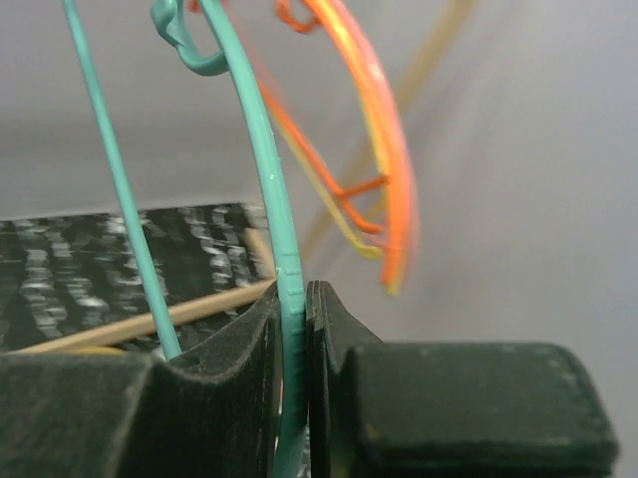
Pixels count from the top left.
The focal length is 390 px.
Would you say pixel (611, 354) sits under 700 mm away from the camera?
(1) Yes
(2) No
(1)
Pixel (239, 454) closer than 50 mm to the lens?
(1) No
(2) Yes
(1)
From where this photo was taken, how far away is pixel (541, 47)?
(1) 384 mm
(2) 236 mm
(1)
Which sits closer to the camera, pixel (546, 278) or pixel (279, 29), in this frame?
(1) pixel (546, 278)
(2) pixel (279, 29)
(1)
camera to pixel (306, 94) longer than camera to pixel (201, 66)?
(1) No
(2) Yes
(2)
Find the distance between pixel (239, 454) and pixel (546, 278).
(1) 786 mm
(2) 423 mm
(2)
